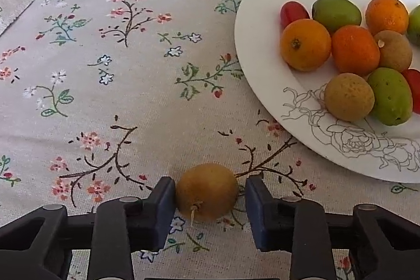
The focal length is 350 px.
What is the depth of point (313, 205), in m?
0.097
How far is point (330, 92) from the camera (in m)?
0.188
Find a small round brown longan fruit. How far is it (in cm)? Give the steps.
Location: (207, 191)
Endpoints: (207, 162), (207, 222)
Apparent span = 222 - 162 = 60 px
Real span ≈ 2.8 cm
Distance from the camera = focal length × real span / apparent span = 350 × 2.8 / 60 = 16.3 cm
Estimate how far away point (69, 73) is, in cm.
21.6
